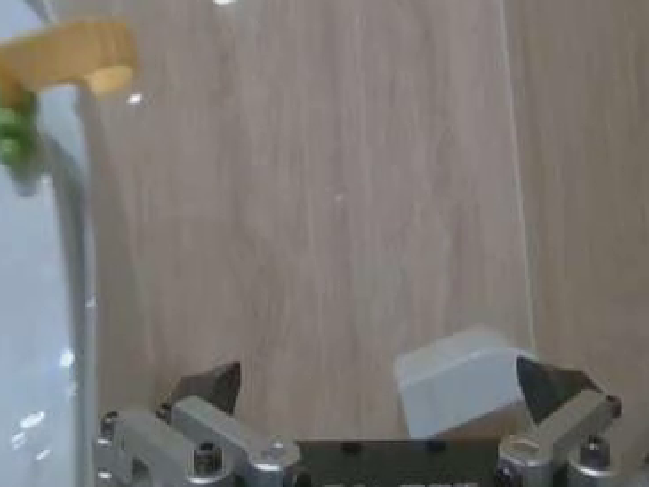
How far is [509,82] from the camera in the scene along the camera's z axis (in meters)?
0.572

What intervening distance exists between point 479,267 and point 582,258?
13.5 centimetres

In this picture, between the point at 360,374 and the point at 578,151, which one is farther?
the point at 360,374

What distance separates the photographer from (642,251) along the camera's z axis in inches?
13.60

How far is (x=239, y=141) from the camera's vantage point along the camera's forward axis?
59.3 cm

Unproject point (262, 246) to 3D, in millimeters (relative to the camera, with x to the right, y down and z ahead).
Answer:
(-60, 2, 584)

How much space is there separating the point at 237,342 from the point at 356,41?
258mm

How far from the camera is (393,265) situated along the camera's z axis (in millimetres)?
571

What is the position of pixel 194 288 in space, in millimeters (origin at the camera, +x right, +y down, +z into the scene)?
(-127, 33, 587)

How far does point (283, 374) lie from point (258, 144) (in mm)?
174

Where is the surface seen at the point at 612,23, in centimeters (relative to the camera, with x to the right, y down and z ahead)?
(19.0, -10.8, 36.3)

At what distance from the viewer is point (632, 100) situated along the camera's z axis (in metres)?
0.345

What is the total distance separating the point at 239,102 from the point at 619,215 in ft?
1.226

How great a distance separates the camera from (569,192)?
0.452 m

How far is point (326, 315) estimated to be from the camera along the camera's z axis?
57.4cm

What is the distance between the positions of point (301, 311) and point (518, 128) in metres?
0.256

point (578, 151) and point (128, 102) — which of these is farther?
point (128, 102)

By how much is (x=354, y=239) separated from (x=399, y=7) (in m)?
0.186

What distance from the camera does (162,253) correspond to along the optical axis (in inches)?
23.30

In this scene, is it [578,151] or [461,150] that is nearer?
[578,151]

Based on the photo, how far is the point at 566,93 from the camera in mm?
441
